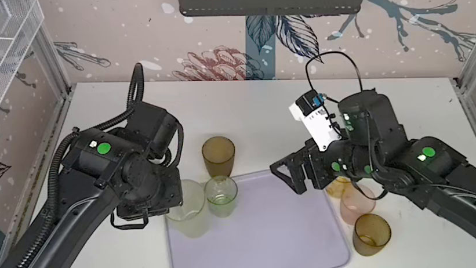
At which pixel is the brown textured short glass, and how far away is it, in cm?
(371, 233), 89.9 cm
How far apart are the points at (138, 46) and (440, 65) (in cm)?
85.8
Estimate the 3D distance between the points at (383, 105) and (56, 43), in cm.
94.0
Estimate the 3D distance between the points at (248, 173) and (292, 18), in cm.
42.6
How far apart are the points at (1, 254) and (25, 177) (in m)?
0.208
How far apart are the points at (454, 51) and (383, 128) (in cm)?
78.2
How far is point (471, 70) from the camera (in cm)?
120.8
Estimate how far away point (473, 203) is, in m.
0.485
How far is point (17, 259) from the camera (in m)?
0.424
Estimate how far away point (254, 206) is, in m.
0.975
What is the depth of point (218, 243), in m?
0.922
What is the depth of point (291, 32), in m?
1.149
